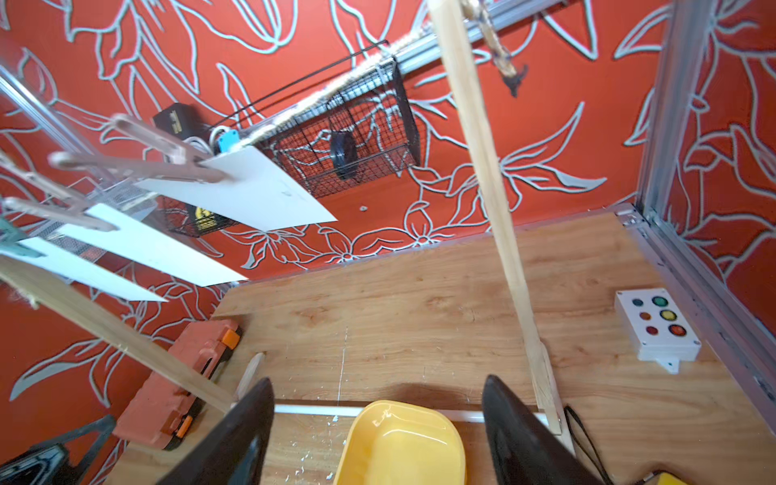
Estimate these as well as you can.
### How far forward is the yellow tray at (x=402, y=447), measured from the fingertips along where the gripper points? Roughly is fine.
The yellow tray at (x=402, y=447): 7 inches.

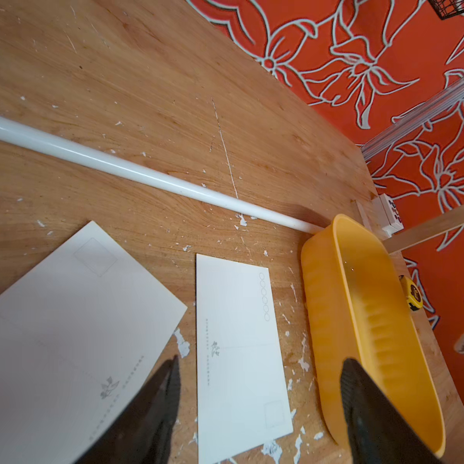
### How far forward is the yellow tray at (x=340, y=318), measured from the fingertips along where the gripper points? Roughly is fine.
The yellow tray at (x=340, y=318): 5 inches.

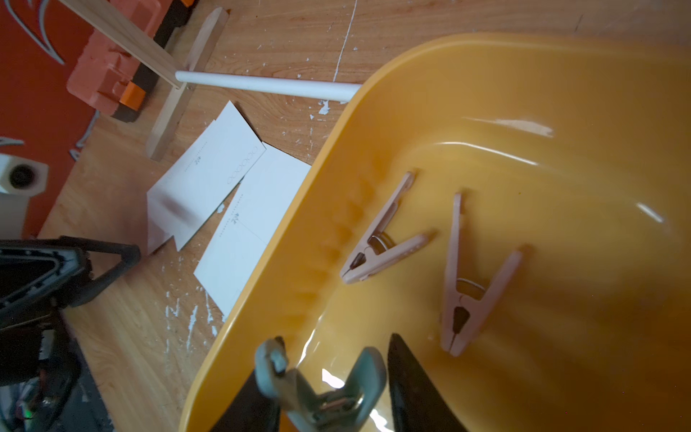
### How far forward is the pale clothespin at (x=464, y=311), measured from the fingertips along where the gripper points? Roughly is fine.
The pale clothespin at (x=464, y=311): 1 inch.

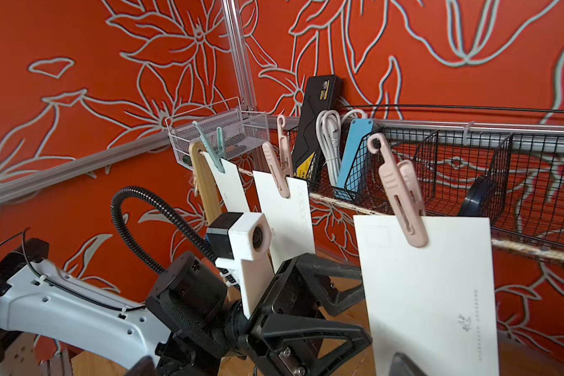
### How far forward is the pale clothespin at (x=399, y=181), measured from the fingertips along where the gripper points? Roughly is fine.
The pale clothespin at (x=399, y=181): 4 inches.

